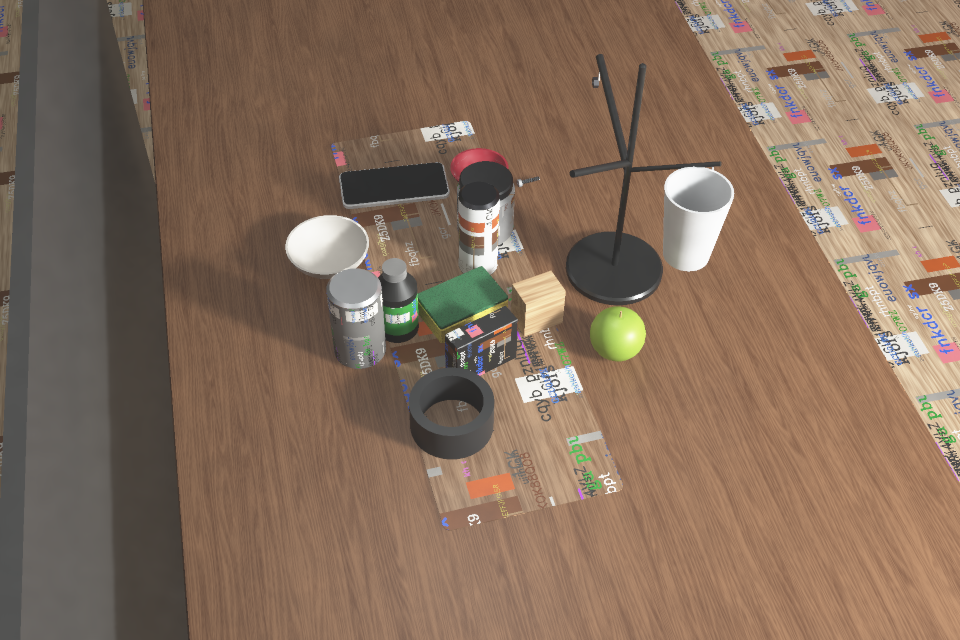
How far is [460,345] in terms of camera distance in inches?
55.20

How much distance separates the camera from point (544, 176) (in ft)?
5.629

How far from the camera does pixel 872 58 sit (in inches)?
119.47

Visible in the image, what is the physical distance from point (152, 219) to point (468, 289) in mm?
1110

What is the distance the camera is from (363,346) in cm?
143.7

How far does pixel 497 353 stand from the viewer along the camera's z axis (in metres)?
1.455

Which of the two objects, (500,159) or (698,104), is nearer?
(500,159)

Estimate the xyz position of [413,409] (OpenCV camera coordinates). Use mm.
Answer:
(-78, 105, 1371)

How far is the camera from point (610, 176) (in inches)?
67.62

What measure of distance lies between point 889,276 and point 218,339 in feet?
5.229

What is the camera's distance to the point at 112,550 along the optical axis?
4.433 ft

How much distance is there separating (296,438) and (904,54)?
7.462 ft

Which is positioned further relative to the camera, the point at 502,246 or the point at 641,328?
the point at 502,246

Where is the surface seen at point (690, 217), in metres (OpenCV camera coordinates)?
(0.246, -0.120, 1.361)

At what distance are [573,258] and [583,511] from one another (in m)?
0.391

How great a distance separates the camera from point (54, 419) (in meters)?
1.158

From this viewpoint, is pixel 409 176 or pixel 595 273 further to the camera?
pixel 409 176
